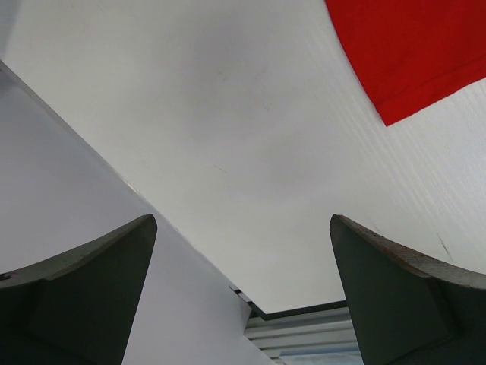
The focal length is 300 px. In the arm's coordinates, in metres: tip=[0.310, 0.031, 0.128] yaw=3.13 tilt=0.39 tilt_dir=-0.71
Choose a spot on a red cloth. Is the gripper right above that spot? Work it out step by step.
Red cloth: pixel (414, 51)
Going straight down, the gripper lands at: (288, 123)
Offset right in the image ≈ 0.075 m
Offset up in the image ≈ 0.060 m
Image right, in the arm's axes = (cos(yaw), sin(yaw)) = (cos(3.13), sin(3.13)) = (-1.000, 0.012)
Image up, in the arm's axes = (-sin(yaw), cos(yaw)) = (-0.012, -1.000)
Move = offset right × image right + offset up × image up = 0.075 × (-1.000, 0.012) + 0.060 × (-0.012, -1.000) = (-0.076, -0.059) m
New position = tip + move = (0.310, 0.031) + (-0.076, -0.059) = (0.234, -0.028) m
Distance to move = √((-0.076)² + (-0.059)²) = 0.096 m
Lined up (within 0.02 m)? 0.096 ≥ 0.02, so no
